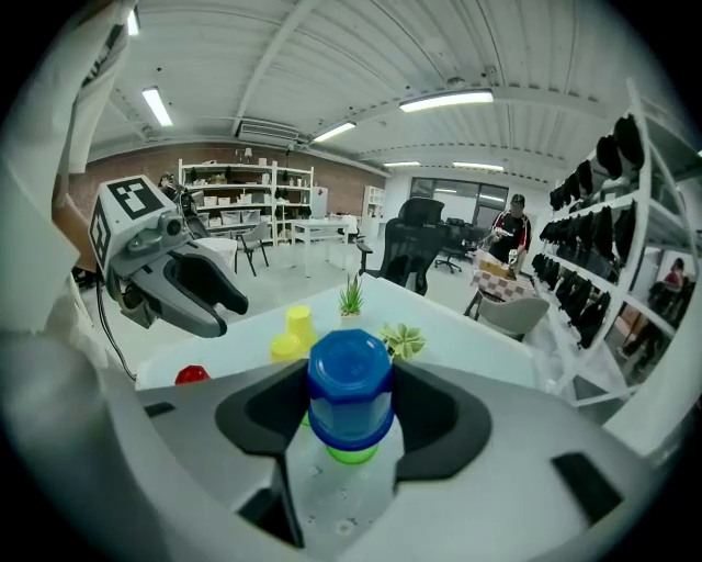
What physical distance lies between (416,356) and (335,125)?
4.242 meters

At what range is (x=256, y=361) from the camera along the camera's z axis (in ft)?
0.896

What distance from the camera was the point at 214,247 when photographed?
3.715 ft

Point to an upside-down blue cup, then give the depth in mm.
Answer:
(349, 383), 73 mm

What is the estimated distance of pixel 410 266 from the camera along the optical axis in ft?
3.841

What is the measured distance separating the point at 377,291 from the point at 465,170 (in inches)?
236.01

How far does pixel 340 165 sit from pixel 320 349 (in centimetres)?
587.8

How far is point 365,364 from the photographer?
81mm

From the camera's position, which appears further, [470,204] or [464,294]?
[470,204]

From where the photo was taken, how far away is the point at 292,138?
3.010m

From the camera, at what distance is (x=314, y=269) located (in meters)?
2.756

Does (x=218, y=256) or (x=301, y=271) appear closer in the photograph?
(x=218, y=256)

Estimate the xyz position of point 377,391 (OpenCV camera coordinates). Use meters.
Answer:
(0.013, 0.057, 0.073)

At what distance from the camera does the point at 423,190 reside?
5.074m

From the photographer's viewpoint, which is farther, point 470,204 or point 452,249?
point 470,204

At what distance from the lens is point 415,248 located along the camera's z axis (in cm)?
108.3

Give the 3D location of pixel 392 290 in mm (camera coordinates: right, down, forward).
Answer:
(151, 44, 598)

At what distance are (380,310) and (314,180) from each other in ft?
16.274
